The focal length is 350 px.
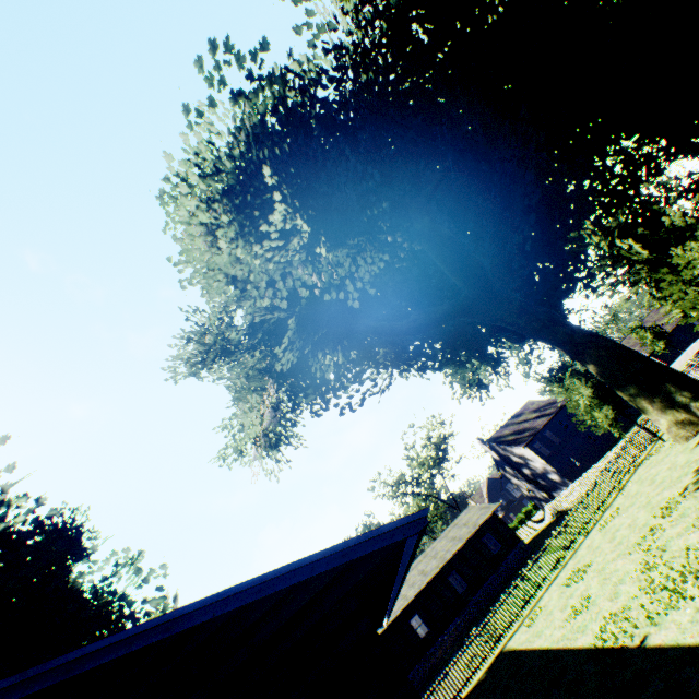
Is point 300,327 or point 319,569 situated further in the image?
point 300,327

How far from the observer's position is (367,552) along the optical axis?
4.25 metres

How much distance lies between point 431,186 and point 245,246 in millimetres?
10957

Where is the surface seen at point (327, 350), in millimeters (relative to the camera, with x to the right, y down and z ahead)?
(-1286, 31, 20078)

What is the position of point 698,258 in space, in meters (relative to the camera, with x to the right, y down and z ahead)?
(9.05, -2.36, 9.06)

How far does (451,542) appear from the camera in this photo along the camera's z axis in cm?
3512

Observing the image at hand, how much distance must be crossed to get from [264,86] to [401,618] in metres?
40.8

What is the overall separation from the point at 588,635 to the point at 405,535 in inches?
452

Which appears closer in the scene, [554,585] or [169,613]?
[169,613]

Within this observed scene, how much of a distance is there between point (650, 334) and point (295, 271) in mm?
54038

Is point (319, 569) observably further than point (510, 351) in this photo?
No

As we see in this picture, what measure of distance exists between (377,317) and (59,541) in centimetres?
2153

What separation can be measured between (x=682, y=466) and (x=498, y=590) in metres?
23.2

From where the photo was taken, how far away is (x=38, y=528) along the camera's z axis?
1461 cm

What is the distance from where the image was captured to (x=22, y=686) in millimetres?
3623

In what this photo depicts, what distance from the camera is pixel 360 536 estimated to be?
4281 millimetres

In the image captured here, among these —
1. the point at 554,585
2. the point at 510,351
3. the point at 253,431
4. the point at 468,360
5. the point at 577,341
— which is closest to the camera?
the point at 554,585

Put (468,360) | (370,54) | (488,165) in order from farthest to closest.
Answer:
(468,360) → (488,165) → (370,54)

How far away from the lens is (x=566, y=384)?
23312 millimetres

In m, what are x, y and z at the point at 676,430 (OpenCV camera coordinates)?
(16.55, 4.12, 17.69)

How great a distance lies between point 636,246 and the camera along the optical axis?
32.6 ft

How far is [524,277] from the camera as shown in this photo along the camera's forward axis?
3017 cm

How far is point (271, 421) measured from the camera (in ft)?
78.3
